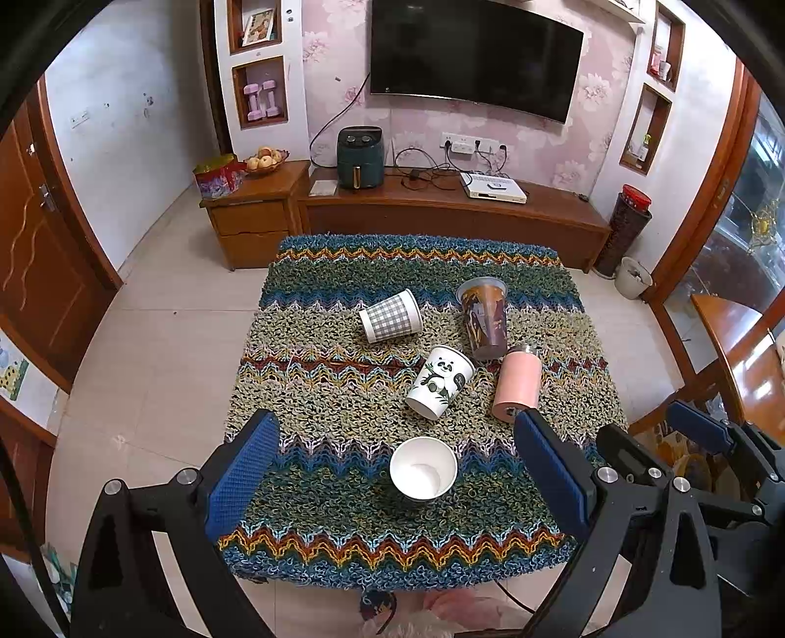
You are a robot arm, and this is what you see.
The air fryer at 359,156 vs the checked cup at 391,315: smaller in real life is the checked cup.
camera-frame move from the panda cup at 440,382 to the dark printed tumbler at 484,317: 7.7 centimetres right, 8.6 centimetres up and 6.4 centimetres forward
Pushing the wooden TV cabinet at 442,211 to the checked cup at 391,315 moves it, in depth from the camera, closer
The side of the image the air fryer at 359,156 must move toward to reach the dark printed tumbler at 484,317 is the right.
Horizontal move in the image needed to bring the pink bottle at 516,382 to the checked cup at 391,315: left.
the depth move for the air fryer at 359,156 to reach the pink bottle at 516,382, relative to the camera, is closer
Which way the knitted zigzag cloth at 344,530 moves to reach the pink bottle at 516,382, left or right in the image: right.
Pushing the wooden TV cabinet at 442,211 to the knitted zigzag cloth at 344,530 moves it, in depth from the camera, closer
